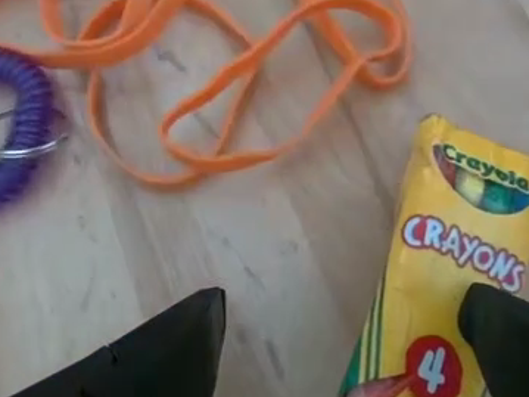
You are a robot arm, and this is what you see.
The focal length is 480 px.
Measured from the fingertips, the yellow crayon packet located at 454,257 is 0.026 m away.
